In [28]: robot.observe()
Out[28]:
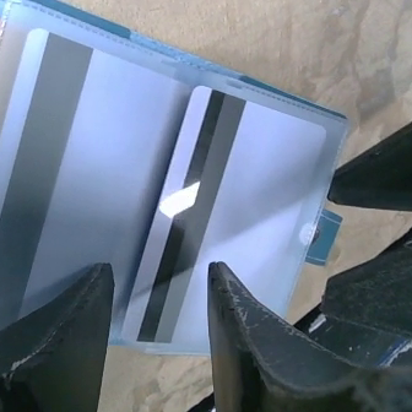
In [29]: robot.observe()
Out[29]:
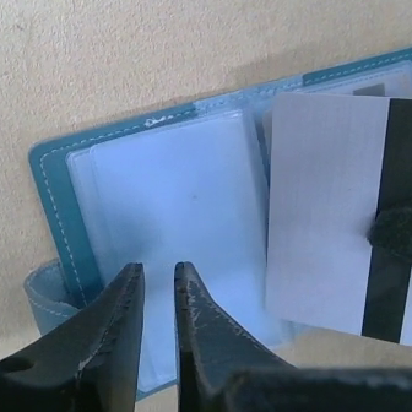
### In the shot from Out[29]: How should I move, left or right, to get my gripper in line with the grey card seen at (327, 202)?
right

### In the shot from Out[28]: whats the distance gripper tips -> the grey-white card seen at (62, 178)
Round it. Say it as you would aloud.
four centimetres

